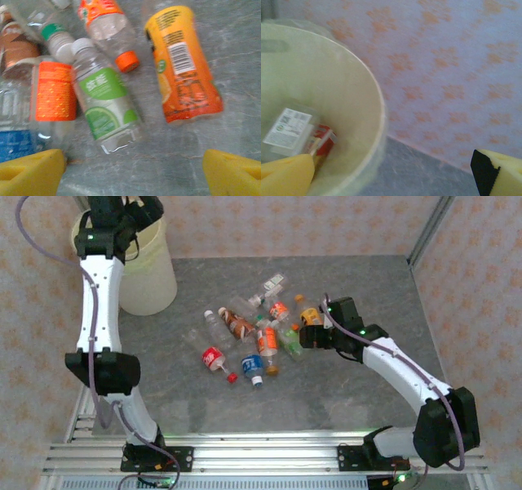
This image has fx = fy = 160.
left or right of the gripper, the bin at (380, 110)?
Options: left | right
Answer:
left
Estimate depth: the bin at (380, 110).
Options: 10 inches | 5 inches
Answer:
10 inches
